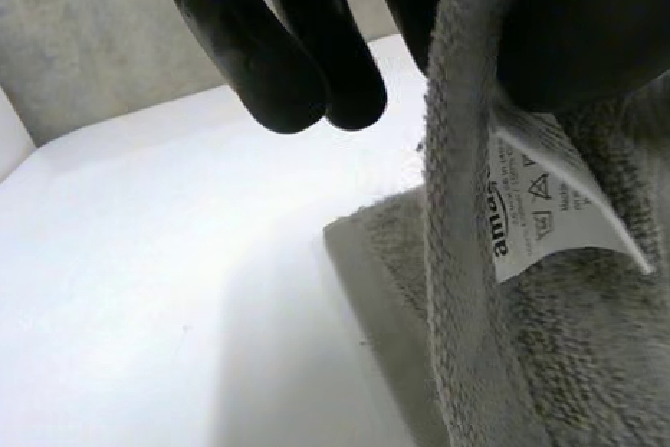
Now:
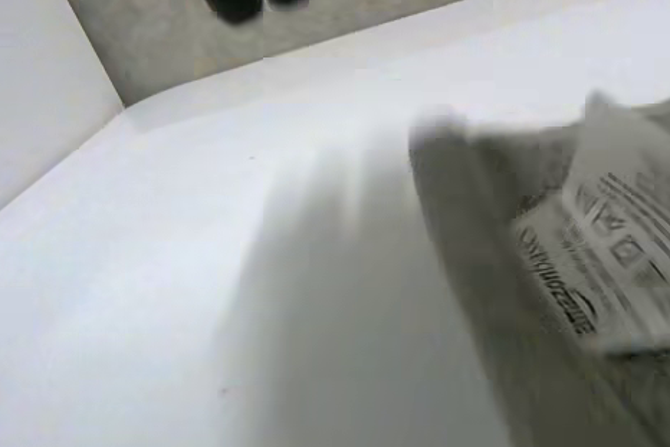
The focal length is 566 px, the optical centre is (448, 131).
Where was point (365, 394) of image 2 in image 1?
[271, 317]
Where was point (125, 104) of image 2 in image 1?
[37, 144]
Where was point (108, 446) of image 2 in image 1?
[109, 364]
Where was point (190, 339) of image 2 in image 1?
[152, 306]
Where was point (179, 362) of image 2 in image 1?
[147, 318]
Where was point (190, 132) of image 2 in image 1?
[114, 168]
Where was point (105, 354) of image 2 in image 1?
[89, 321]
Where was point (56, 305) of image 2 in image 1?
[35, 299]
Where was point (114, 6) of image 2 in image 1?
[25, 55]
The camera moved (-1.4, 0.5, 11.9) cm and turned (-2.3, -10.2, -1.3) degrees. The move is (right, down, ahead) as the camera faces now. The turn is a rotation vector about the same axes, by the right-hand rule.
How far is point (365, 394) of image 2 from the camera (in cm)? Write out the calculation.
In image 1: (271, 317)
Lens distortion: small
Corrected for the turn = (271, 317) rotated by (2.3, 10.2, 1.3) degrees = (375, 283)
Shift in y = 283 - 394 = -111 px
Pixels from centre = 283 - 131 = 152 px
Depth = (focal length * move down - pixels from centre * move ahead) / shift = (566 * 0.5 - 152 * 11.9) / (-111) = (283 - 1808.8) / (-111) = -1525.8 / (-111) = 13.7 cm
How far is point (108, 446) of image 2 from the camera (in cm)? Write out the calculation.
In image 1: (109, 364)
Lens distortion: small
Corrected for the turn = (109, 364) rotated by (2.3, 10.2, 1.3) degrees = (233, 314)
Shift in y = 314 - 446 = -132 px
Pixels from centre = 314 - 131 = 183 px
Depth = (focal length * move down - pixels from centre * move ahead) / shift = (566 * 0.5 - 183 * 11.9) / (-132) = (283 - 2177.7) / (-132) = -1894.7 / (-132) = 14.4 cm
